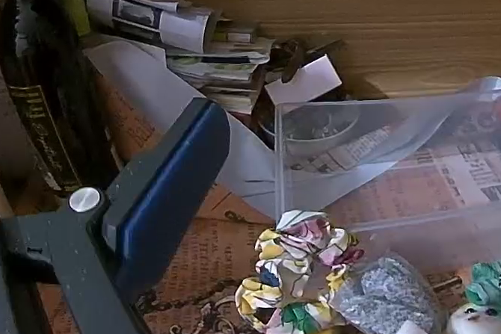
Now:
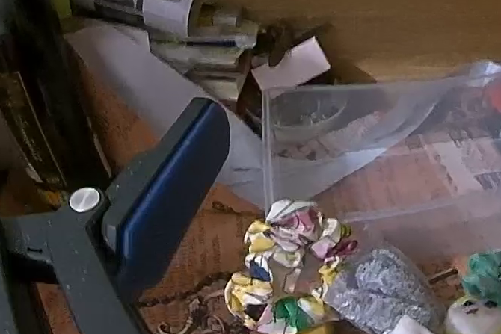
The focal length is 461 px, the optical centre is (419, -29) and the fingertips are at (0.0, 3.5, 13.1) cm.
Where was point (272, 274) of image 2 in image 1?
[281, 280]
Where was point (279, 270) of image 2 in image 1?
[288, 275]
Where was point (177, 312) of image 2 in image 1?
[189, 316]
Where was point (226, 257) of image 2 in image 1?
[238, 264]
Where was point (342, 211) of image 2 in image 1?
[350, 221]
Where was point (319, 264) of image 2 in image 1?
[327, 272]
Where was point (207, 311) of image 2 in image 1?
[218, 316]
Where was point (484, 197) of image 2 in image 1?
[490, 209]
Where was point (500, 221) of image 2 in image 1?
out of view
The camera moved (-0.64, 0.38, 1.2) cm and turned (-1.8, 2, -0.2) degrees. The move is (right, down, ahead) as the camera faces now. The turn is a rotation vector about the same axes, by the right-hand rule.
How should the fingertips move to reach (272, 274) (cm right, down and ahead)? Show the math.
Match in image 1: (281, 280)
Lens distortion: too large to triangulate
Depth by eye: about 19.5 cm
Right of the camera: about -7.7 cm
Down from the camera: about 16.0 cm
Offset = (right, down, depth) - fingertips = (-7.7, 16.0, 19.5) - (0.0, 3.5, 13.1) = (-7.7, 12.5, 6.4) cm
Would the fingertips close on that exact spot? no
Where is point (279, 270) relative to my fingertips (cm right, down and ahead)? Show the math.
Match in image 1: (288, 275)
Lens distortion: too large to triangulate
Depth by eye: about 20.1 cm
Right of the camera: about -7.5 cm
Down from the camera: about 16.0 cm
Offset = (right, down, depth) - fingertips = (-7.5, 16.0, 20.1) - (0.0, 3.5, 13.1) = (-7.5, 12.5, 7.0) cm
Would the fingertips close on that exact spot? no
